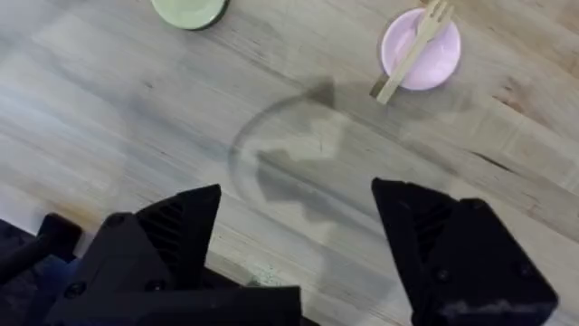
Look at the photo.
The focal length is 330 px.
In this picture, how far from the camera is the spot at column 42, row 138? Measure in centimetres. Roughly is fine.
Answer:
The spot at column 42, row 138 sits about 38 centimetres away.
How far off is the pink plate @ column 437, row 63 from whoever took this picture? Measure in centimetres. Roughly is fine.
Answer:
I'd estimate 34 centimetres.
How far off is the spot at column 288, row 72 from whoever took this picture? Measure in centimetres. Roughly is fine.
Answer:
It's roughly 36 centimetres from the lens.
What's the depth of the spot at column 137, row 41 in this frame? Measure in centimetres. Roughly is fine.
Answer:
Approximately 36 centimetres.
